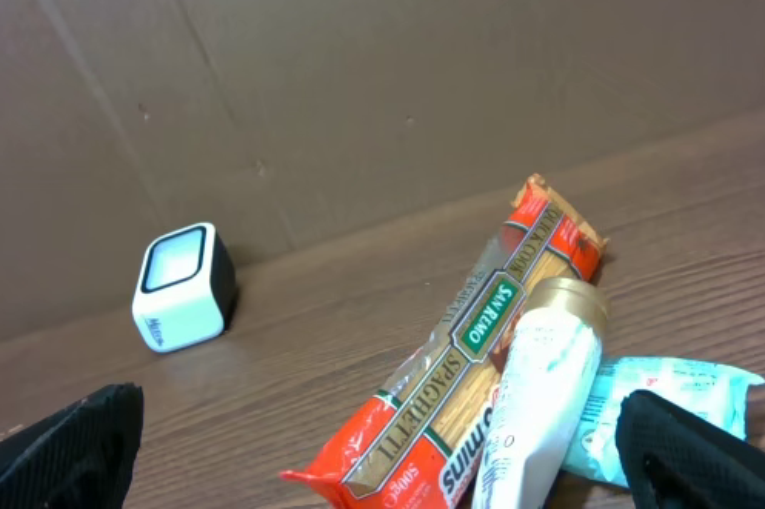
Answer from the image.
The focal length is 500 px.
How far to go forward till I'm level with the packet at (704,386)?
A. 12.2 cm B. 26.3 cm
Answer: A. 12.2 cm
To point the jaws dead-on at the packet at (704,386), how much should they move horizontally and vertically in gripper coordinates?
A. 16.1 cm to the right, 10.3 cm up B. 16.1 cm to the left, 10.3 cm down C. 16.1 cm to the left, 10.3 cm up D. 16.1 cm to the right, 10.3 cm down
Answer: D. 16.1 cm to the right, 10.3 cm down
